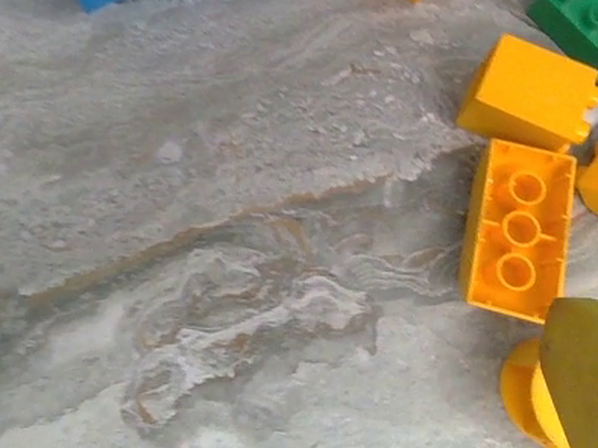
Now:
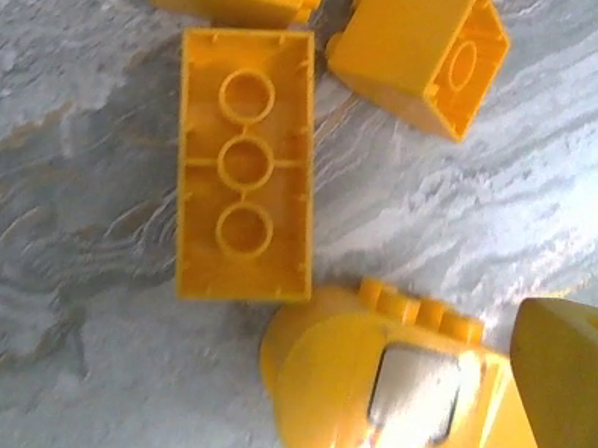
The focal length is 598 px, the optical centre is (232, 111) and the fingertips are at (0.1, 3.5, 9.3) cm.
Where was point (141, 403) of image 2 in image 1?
[410, 384]
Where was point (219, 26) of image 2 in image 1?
[513, 141]
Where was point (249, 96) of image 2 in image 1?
[528, 188]
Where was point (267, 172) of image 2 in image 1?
[534, 239]
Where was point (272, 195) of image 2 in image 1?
[536, 255]
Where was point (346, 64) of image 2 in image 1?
[591, 185]
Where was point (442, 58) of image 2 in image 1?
out of view
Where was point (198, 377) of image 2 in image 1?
[453, 377]
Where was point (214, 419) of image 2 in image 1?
[460, 412]
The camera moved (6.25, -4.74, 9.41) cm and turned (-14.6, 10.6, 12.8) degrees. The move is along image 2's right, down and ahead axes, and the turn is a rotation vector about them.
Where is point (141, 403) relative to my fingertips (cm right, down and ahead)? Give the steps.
Match in image 1: (410, 384)
Lens distortion: small
Corrected for the turn = (410, 384) rotated by (14.6, -10.6, -12.8) degrees = (320, 181)
Parallax in y = 181 − 403 = -222 px
Pixels from centre = 181 − 111 = 70 px
Depth = (focal length × move down − pixels from centre × move ahead) ÷ parallax = (598 × (-4.74) − 70 × 9.41) ÷ (-222) = (-2834.52 − 658.7) ÷ (-222) = -3493.22 ÷ (-222) = 15.7 cm
Right of the camera = (x − centre x) × depth ÷ focal length = (141 − 232) × 15.7 ÷ 598 = -2.4 cm
Down from the camera = (y − centre y) × depth ÷ focal length = (403 − 111) × 15.7 ÷ 598 = 7.7 cm
From the fingertips = (right, down, depth) − fingertips = (-2.4, 7.7, 15.7) − (0.1, 3.5, 9.3) = (-2.5, 4.2, 6.4) cm
Is that point where the fingertips would close? no
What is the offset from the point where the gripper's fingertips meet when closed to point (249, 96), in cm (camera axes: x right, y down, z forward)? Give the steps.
Match in image 1: (528, 188)
Lens distortion: small
Corrected for the turn = (528, 188) rotated by (14.6, -10.6, -12.8) degrees = (396, -16)
Parallax in x = 396 − 249 = 147 px
Pixels from centre = 396 − 232 = 164 px
Depth = (focal length × move right − pixels from centre × move ahead) ÷ parallax = (598 × 6.25 − 164 × 9.41) ÷ 147 = (3737.5 − 1543.24) ÷ 147 = 2194.26 ÷ 147 = 14.9 cm
Right of the camera = (x − centre x) × depth ÷ focal length = (249 − 232) × 14.9 ÷ 598 = 0.4 cm
Down from the camera = (y − centre y) × depth ÷ focal length = (96 − 111) × 14.9 ÷ 598 = -0.4 cm
From the fingertips = (right, down, depth) − fingertips = (0.4, -0.4, 14.9) − (0.1, 3.5, 9.3) = (0.3, -3.9, 5.6) cm
Is that point where the fingertips would close? no
